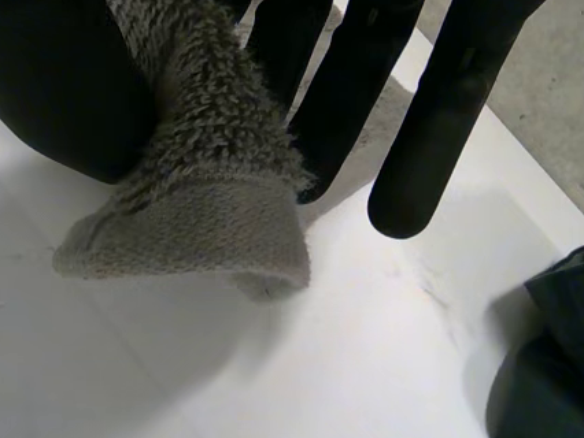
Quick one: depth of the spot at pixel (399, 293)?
24.9 cm
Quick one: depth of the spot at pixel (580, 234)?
52.6 cm
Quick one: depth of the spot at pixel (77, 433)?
12.2 cm
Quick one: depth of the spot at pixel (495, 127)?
56.0 cm
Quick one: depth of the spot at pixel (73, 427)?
12.2 cm
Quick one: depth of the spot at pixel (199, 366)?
15.5 cm
